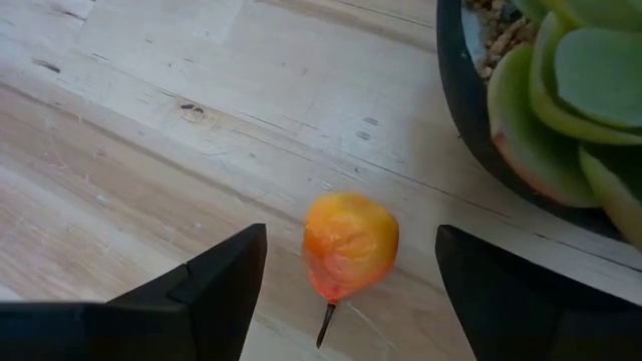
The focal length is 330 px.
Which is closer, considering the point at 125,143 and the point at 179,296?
the point at 179,296

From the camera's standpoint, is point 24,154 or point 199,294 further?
point 24,154

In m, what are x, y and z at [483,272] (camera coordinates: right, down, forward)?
(0.039, 0.022, 0.079)

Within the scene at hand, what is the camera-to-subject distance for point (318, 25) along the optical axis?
13.2 centimetres

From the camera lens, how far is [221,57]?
13.7cm

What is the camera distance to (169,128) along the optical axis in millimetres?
137

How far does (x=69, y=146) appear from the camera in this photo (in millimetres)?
144

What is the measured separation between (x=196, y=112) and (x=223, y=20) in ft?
0.137

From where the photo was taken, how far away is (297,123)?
128 millimetres

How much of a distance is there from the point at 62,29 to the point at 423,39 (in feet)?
0.540

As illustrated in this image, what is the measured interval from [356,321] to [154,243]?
85mm

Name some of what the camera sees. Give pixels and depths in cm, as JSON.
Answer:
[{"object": "small orange fruit", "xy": [349, 246], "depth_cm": 9.2}]

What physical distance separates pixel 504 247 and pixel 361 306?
0.053 m

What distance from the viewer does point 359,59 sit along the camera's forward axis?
0.417ft

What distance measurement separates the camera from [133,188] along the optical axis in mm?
136

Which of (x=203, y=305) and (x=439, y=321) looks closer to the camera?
(x=203, y=305)

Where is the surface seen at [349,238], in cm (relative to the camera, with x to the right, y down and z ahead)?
(0.8, 1.6, 9.3)

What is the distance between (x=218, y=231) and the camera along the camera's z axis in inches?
5.03
